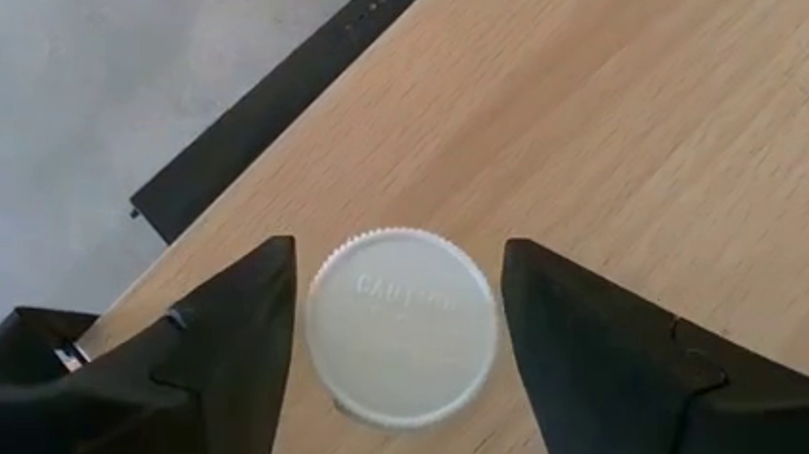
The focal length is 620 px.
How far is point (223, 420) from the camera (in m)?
0.063
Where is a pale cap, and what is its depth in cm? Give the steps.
Location: (403, 328)
Edges: (402, 228), (402, 428)
Size in the image = 428 − 228 = 200 px
True size ≈ 2.6 cm
Distance = focal length × true size / size in the image = 620 × 2.6 / 200 = 8.1 cm
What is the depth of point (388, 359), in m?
0.080
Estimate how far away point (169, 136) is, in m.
1.193
